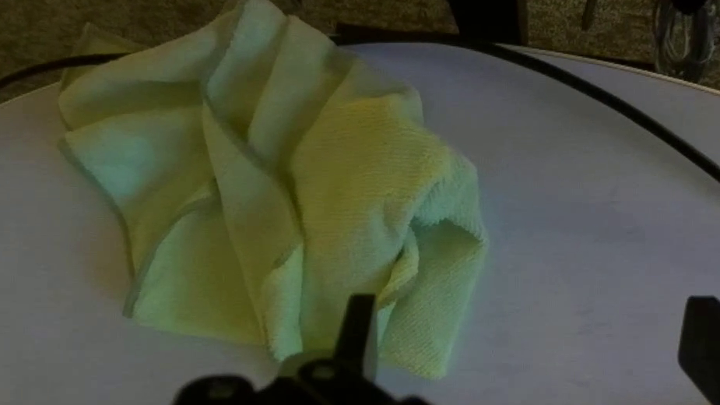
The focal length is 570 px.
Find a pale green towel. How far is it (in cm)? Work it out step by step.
Pixel: (267, 163)
Edges: (230, 339), (309, 26)
Span in the image = √((309 - 230)² + (339 - 26)²) = 323 px
Actual span ≈ 19.0 cm
Depth = focal length · actual span / span in the image = 570 · 19.0 / 323 = 33.5 cm
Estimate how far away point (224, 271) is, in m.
0.348
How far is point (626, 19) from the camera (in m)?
0.944
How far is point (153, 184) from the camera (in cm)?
35.8
